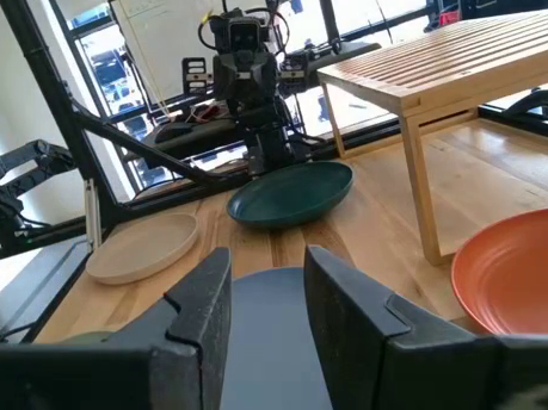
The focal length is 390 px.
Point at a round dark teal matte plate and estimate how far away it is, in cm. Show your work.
Location: (289, 197)
Edges: (229, 215), (352, 178)
Size in the image = sqrt((352 - 229)^2 + (215 - 178)^2) = 128 px
Physical size ≈ 19.1 cm
Distance from the camera = focal length * physical size / size in the image = 390 * 19.1 / 128 = 58.2 cm
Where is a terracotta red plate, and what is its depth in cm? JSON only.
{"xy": [530, 265], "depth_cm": 31.5}
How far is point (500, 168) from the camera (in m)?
0.50
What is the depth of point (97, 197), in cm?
78.6
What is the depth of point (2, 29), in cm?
279.3
